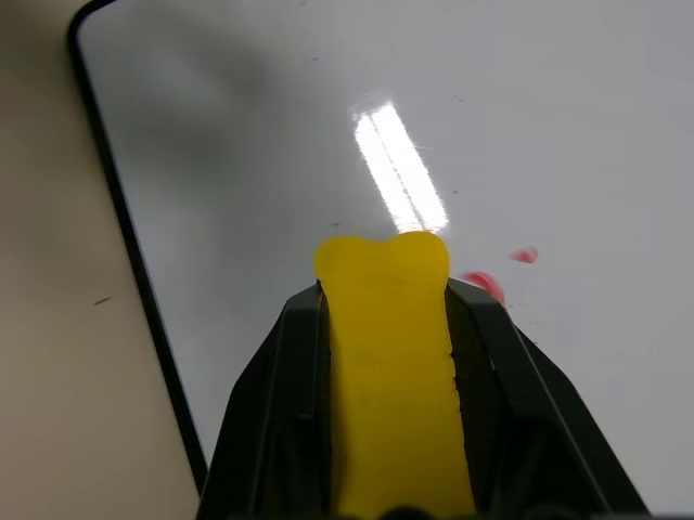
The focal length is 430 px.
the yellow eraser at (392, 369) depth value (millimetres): 81
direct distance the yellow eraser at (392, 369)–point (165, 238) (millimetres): 87
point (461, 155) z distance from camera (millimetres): 131
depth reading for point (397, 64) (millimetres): 137
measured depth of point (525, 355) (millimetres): 69
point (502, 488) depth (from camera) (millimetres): 65
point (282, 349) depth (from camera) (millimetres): 71
